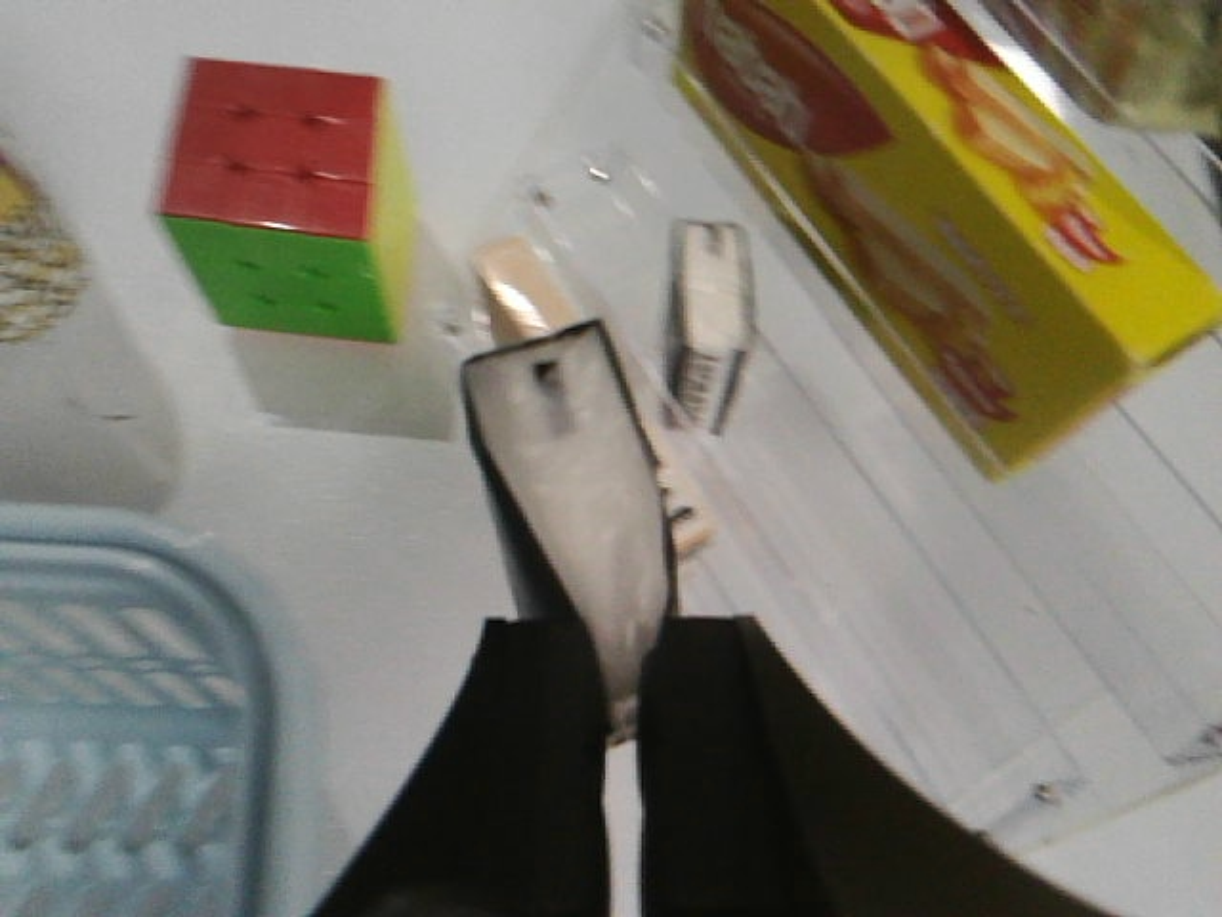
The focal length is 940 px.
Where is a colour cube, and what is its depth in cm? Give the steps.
Pixel: (287, 195)
Opposite edges: (276, 329), (302, 70)
Size in pixels = sqrt((302 - 276)**2 + (329 - 70)**2) = 260 px
Physical size ~ 12.2 cm
Depth = focal length * physical size / size in pixels = 940 * 12.2 / 260 = 44.1 cm
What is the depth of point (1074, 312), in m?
0.26
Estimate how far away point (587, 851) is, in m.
0.08
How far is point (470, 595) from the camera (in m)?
0.44
